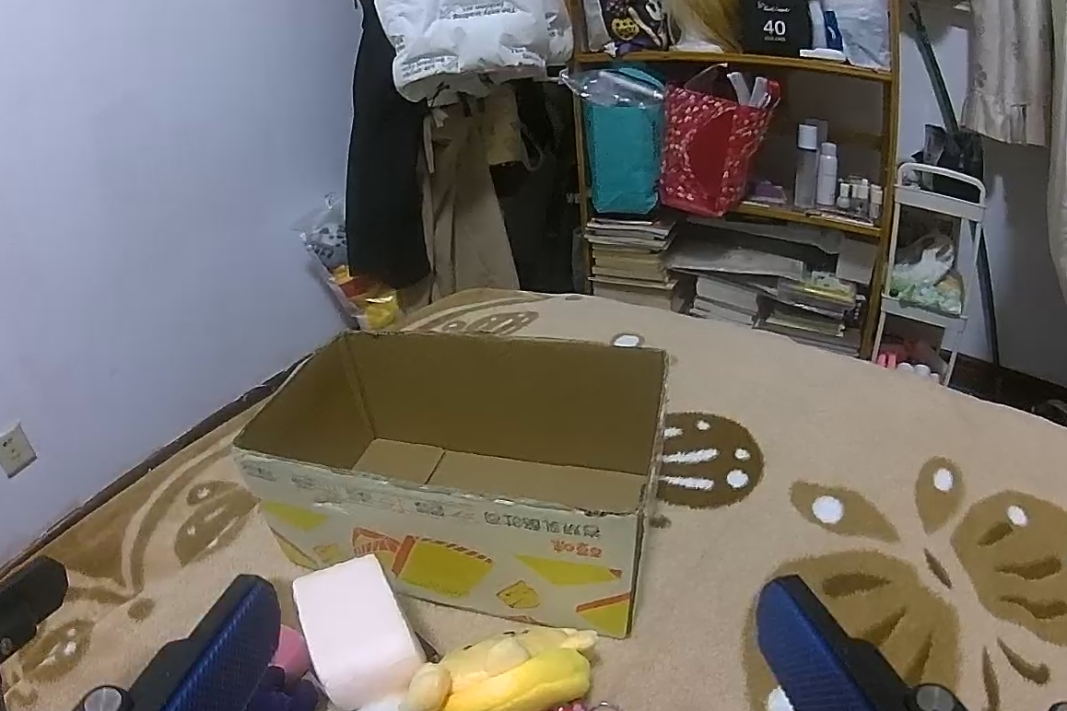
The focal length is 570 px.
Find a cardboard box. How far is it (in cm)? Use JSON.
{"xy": [492, 467], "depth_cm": 44.7}
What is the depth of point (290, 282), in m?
1.339
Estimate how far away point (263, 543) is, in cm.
40.0
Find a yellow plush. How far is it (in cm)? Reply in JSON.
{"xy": [518, 675], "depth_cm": 23.0}
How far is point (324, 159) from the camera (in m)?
1.293
